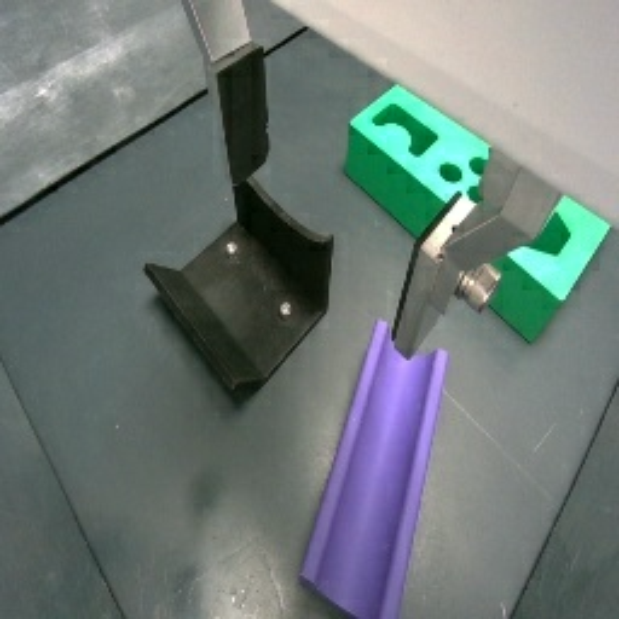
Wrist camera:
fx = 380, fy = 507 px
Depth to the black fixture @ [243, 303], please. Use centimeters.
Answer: around 33.8cm
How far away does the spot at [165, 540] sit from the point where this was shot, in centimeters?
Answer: around 26.0cm
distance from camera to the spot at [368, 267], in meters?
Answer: around 0.367m
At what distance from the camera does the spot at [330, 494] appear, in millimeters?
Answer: around 240mm
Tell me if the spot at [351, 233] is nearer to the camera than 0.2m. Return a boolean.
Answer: false
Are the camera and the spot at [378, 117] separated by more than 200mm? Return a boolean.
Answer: true
